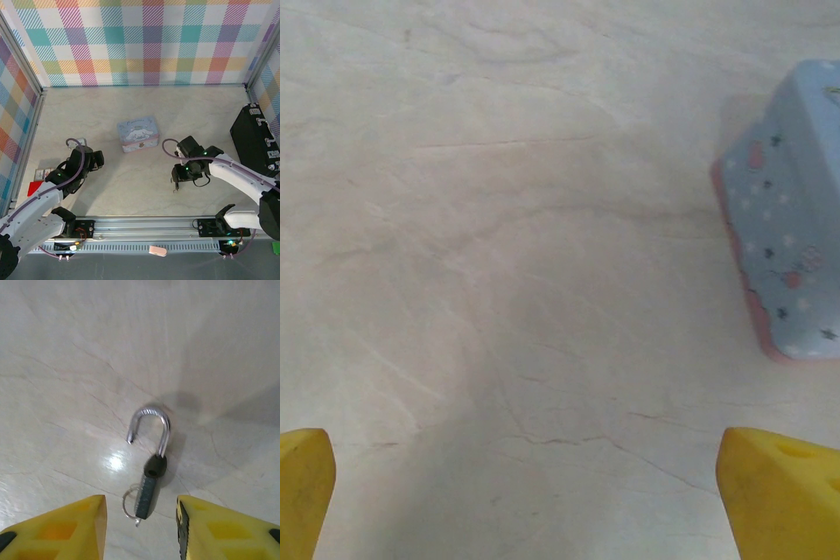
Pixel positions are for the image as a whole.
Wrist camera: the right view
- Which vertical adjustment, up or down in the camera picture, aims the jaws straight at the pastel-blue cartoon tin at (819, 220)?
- Up.
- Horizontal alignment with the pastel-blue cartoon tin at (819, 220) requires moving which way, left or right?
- Right.
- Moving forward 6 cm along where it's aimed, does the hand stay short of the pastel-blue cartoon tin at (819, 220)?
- Yes.
